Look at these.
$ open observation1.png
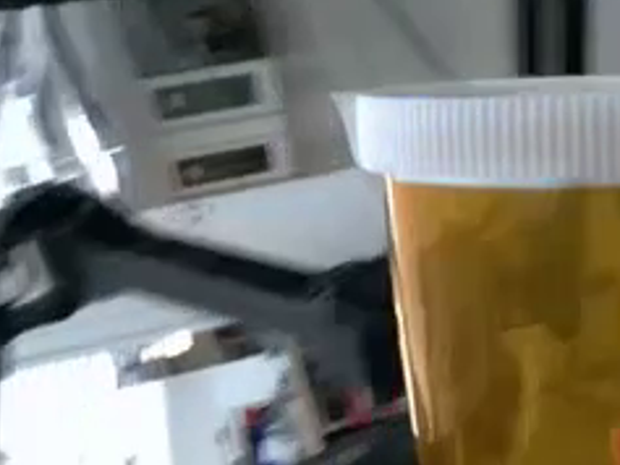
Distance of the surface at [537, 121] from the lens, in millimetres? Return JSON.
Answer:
{"result_mm": 71}
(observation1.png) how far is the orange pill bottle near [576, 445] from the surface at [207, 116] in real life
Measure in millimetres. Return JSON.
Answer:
{"result_mm": 4770}
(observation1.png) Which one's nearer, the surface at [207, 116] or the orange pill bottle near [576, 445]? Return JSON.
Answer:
{"result": "orange pill bottle near [576, 445]"}
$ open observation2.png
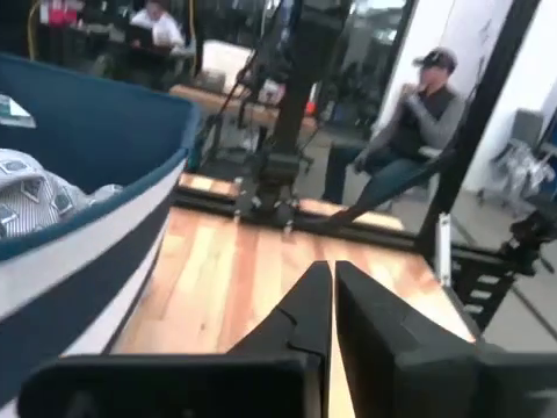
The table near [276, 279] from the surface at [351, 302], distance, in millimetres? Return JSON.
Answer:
{"result_mm": 564}
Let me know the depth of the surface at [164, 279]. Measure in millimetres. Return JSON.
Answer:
{"result_mm": 574}
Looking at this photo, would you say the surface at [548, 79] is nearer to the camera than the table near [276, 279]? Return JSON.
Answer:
{"result": false}
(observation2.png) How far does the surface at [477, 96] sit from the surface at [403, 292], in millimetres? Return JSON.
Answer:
{"result_mm": 398}
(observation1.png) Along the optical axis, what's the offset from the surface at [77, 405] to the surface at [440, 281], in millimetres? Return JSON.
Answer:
{"result_mm": -4302}
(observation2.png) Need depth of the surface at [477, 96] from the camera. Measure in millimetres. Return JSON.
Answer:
{"result_mm": 696}
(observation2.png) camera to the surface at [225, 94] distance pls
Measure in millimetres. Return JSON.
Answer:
{"result_mm": 2233}
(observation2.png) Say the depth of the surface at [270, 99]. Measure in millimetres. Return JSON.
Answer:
{"result_mm": 2220}
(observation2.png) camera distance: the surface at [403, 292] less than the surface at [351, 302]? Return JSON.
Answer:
{"result": false}
